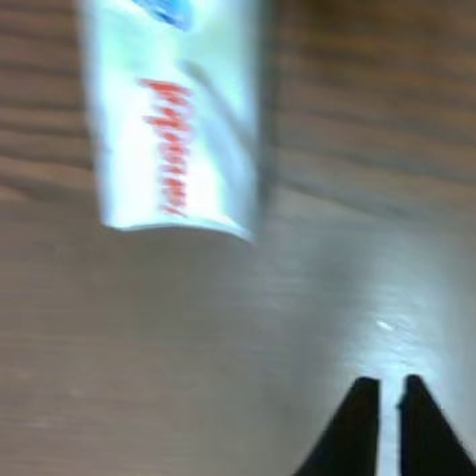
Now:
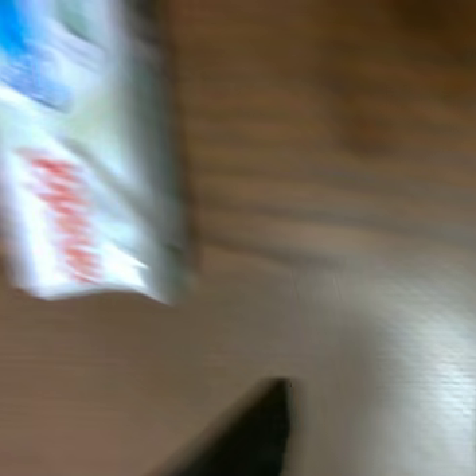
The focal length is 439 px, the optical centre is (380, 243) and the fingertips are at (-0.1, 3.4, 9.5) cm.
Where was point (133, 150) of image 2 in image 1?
[247, 77]
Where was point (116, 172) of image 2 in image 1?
[228, 99]
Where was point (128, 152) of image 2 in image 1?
[242, 79]
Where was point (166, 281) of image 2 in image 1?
[253, 215]
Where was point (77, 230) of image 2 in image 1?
[174, 157]
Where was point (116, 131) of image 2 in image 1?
[233, 55]
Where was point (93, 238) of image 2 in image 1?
[188, 167]
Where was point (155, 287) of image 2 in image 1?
[243, 221]
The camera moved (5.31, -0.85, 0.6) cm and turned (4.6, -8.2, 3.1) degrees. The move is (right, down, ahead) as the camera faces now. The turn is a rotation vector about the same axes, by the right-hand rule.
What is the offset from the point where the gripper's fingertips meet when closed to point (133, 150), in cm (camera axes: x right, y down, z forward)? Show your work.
Match in image 1: (247, 77)
Lens distortion: small
With the camera's turn undone = (247, 77) rotated by (-4.6, 8.2, -3.1) degrees = (308, 126)
Parallax in x = 308 - 133 = 175 px
Pixels from centre = 308 - 380 = -72 px
Depth = (focal length × move right - pixels from centre × move ahead) / parallax = (439 × 5.31 - (-72) × 0.6) / 175 = (2331.09 - (-43.2)) / 175 = 2374.29 / 175 = 13.6 cm
Right of the camera = (x - centre x) × depth / focal length = (133 - 380) × 13.6 / 439 = -7.7 cm
Down from the camera = (y - centre y) × depth / focal length = (150 - 243) × 13.6 / 439 = -2.9 cm
From the fingertips = (right, down, depth) - fingertips = (-7.7, -2.9, 13.6) - (-0.1, 3.4, 9.5) = (-7.6, -6.3, 4.1) cm
If I closed now, would that point be between the fingertips? no
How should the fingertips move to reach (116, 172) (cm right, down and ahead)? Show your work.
Match in image 1: (228, 99)
Lens distortion: small
With the camera's turn undone = (228, 99) rotated by (-4.6, 8.2, -3.1) degrees = (292, 148)
Parallax in x = 292 - 116 = 176 px
Pixels from centre = 292 - 380 = -88 px
Depth = (focal length × move right - pixels from centre × move ahead) / parallax = (439 × 5.31 - (-88) × 0.6) / 176 = (2331.09 - (-52.8)) / 176 = 2383.89 / 176 = 13.5 cm
Right of the camera = (x - centre x) × depth / focal length = (116 - 380) × 13.5 / 439 = -8.1 cm
Down from the camera = (y - centre y) × depth / focal length = (172 - 243) × 13.5 / 439 = -2.2 cm
From the fingertips = (right, down, depth) - fingertips = (-8.1, -2.2, 13.5) - (-0.1, 3.4, 9.5) = (-8.0, -5.6, 4.0) cm
If I closed now, would that point be between the fingertips? no
